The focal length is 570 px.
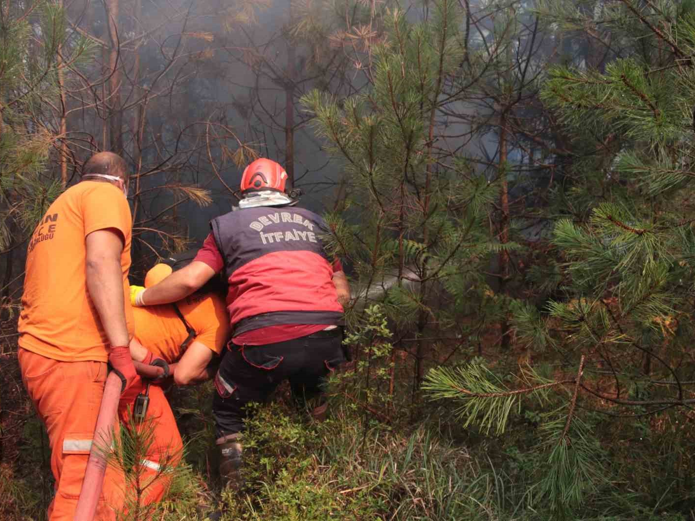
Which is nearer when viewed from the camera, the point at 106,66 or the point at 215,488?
the point at 215,488

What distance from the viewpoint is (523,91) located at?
488 centimetres

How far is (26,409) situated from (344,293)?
236 centimetres

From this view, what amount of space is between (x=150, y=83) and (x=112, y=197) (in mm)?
2679

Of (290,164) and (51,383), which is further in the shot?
(290,164)

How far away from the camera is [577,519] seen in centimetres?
269

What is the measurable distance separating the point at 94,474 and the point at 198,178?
323cm

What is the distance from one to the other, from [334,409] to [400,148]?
162 centimetres

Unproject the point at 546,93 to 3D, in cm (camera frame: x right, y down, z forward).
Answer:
(81, -68, 236)

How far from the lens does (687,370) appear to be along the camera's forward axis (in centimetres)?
391

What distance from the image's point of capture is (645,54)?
3.58 m

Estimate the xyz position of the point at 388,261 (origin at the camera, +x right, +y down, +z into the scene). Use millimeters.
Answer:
(250, 7, 3505)

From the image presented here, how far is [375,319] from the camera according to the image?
10.8 feet

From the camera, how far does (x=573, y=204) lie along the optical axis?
457cm

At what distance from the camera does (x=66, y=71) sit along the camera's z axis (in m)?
3.61

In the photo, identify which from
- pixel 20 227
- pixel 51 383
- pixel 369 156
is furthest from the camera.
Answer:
pixel 20 227

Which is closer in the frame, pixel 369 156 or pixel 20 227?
pixel 369 156

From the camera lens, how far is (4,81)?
324 cm

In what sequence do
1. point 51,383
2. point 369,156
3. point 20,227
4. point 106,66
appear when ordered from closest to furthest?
point 51,383 < point 369,156 < point 20,227 < point 106,66

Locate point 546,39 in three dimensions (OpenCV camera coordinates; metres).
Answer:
(1.94, -2.16, 5.62)

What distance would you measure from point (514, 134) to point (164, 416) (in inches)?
150

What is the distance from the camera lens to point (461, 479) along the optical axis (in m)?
3.07

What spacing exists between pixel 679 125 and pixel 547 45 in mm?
3903
